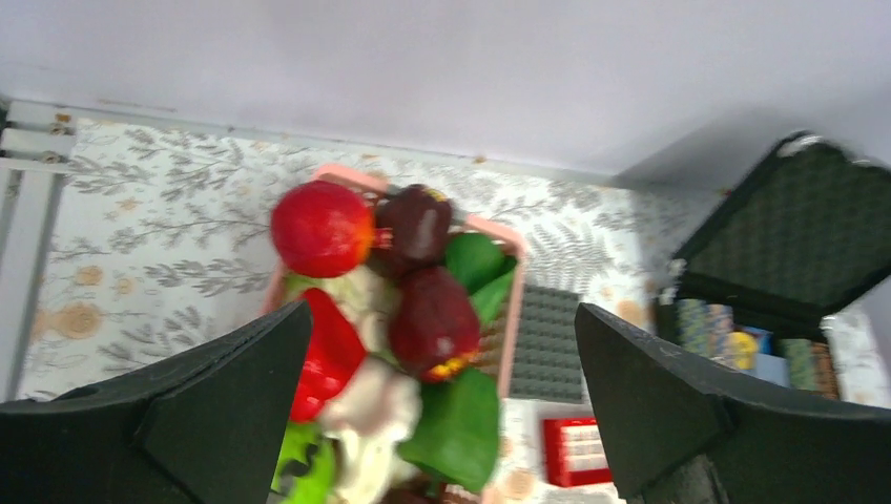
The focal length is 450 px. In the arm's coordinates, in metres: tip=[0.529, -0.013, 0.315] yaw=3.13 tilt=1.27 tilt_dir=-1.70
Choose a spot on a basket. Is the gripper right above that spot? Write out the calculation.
Basket: at (493, 362)
Spot straight below the gripper: (355, 371)
Gap right in the picture ≈ 0.135 m
Gap up in the picture ≈ 0.023 m
Picture right, in the arm's axes = (cos(yaw), sin(yaw)) = (cos(3.13), sin(3.13)) = (-1.000, 0.012)
Picture up, in the arm's axes = (-sin(yaw), cos(yaw)) = (-0.012, -1.000)
Move = gap right × picture right + gap up × picture up = 0.135 × (-1.000, 0.012) + 0.023 × (-0.012, -1.000) = (-0.135, -0.021) m
Goal = tip + move = (0.529, -0.013) + (-0.135, -0.021) = (0.394, -0.034) m
Length of the move = √((-0.135)² + (-0.021)²) = 0.137 m
Lined up (within 0.02 m)? 0.137 ≥ 0.02, so no
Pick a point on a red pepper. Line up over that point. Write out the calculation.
Red pepper: at (335, 352)
Spot straight below the gripper: (355, 371)
Gap right in the picture ≈ -0.015 m
Gap up in the picture ≈ 0.011 m
Picture right, in the arm's axes = (cos(yaw), sin(yaw)) = (cos(3.13), sin(3.13)) = (-1.000, 0.012)
Picture up, in the arm's axes = (-sin(yaw), cos(yaw)) = (-0.012, -1.000)
Move = gap right × picture right + gap up × picture up = -0.015 × (-1.000, 0.012) + 0.011 × (-0.012, -1.000) = (0.015, -0.011) m
Goal = tip + move = (0.529, -0.013) + (0.015, -0.011) = (0.544, -0.024) m
Length of the move = √(0.015² + (-0.011)²) = 0.019 m
Lined up before moving (within 0.02 m)? 0.019 < 0.02, so yes
